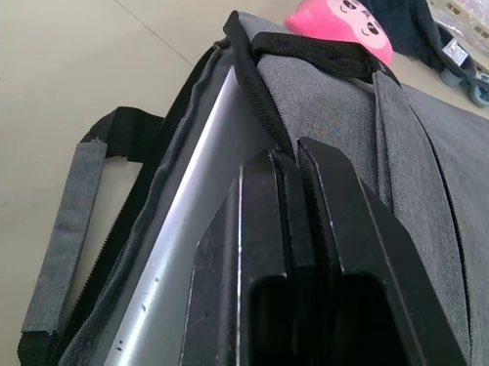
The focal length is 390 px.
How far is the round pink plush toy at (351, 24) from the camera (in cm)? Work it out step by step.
Actual size ≈ 8.3 cm
Edges: (298, 6), (386, 36)
Apparent size = √((386 − 298)² + (36 − 6)²) = 93 px
Distance from the camera = focal length × actual size / apparent size = 390 × 8.3 / 93 = 34.8 cm
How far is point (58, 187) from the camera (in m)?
0.20
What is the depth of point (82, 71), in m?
0.26
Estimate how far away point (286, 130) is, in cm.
10.2
